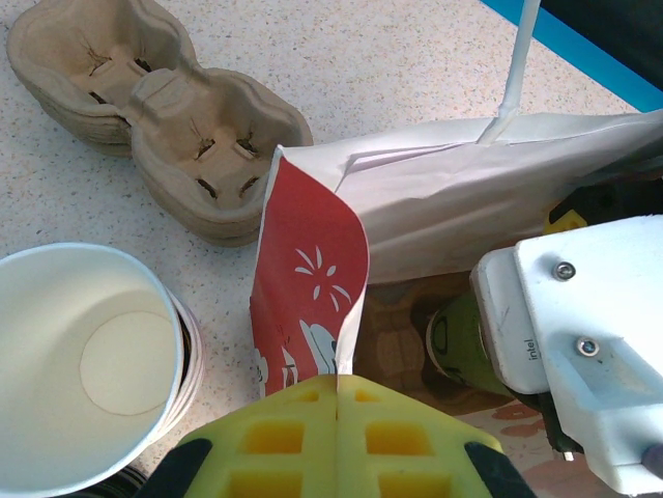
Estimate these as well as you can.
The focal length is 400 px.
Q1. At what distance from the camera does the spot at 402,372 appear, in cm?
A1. Around 30.8 cm

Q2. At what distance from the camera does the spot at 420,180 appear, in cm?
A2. Around 13.4 cm

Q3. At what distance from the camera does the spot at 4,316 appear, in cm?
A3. Around 15.4 cm

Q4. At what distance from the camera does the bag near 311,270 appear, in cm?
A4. Around 9.9 cm

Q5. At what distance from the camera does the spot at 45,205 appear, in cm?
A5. Around 32.2 cm

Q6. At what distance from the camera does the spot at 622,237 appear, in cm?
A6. Around 10.3 cm

